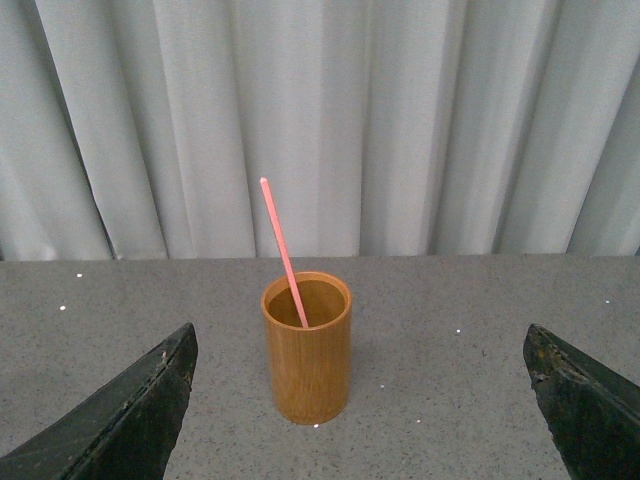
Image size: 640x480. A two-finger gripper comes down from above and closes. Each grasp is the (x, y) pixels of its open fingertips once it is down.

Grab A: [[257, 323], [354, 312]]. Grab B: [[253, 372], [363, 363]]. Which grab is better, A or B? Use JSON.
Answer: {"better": "A", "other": "slips"}

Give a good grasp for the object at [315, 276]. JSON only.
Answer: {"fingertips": [[258, 300], [355, 297]]}

